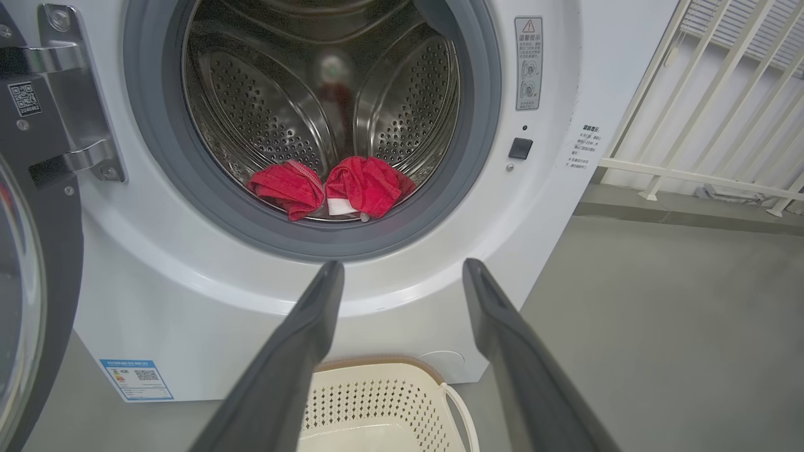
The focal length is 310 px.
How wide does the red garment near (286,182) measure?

8.2 centimeters

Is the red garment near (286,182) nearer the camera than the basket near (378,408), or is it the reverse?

the red garment

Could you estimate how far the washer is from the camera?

35.8 centimeters

